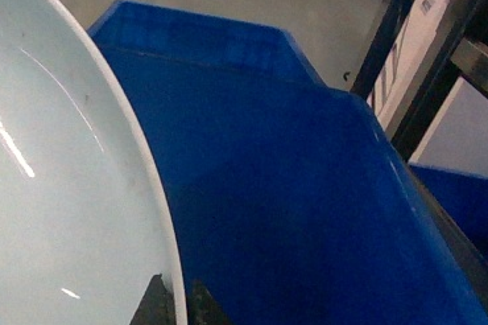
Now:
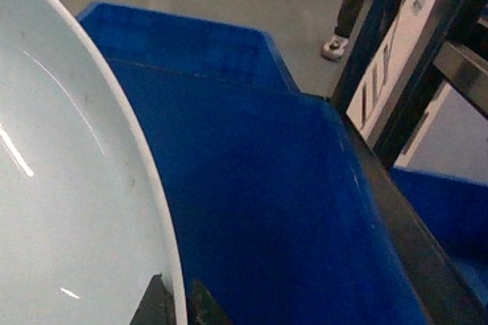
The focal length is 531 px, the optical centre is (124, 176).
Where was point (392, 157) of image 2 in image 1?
[408, 153]
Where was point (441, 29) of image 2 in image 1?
[457, 27]
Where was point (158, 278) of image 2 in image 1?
on the gripper
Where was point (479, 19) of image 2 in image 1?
out of view
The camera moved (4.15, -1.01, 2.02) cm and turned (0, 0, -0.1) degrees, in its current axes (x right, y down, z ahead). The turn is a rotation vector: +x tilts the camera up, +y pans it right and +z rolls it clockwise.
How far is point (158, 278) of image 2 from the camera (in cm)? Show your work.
Match in image 1: it moves with the camera, so can't triangulate
Estimated depth ≈ 9.1 cm
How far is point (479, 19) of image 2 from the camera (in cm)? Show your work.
Match in image 1: out of view, so can't triangulate
Estimated depth ≈ 81.3 cm
